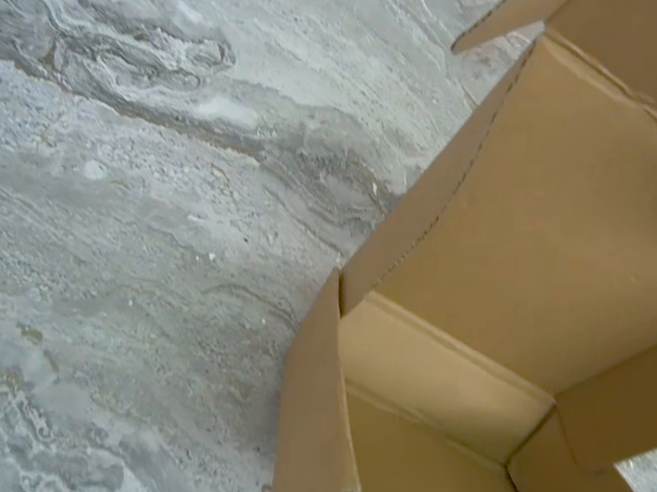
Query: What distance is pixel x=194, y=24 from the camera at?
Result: 34.8 cm
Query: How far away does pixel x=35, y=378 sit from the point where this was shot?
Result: 25.7 cm
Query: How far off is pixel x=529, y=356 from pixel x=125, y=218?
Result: 21.2 cm
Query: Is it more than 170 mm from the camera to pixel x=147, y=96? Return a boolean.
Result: true
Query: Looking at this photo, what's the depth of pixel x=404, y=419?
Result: 30.0 cm
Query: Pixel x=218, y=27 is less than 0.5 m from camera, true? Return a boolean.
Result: true
